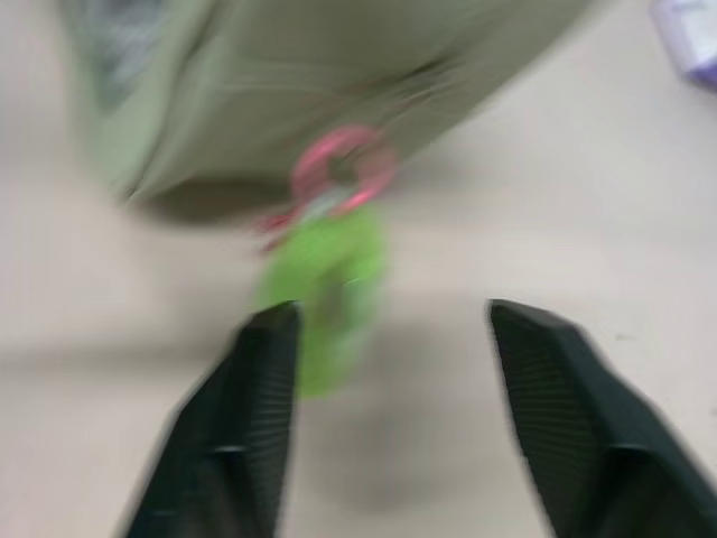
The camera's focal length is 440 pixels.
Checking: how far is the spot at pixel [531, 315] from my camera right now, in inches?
The spot at pixel [531, 315] sits about 3.4 in away.

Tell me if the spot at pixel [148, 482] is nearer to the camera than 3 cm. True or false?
false

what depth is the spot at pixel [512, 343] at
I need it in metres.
About 0.090 m.

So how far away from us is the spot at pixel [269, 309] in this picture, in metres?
0.089 m.

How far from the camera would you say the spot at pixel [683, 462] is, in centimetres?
The camera is 6.2 cm from the spot at pixel [683, 462].

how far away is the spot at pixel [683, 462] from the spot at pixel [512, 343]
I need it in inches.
It's about 1.3 in.

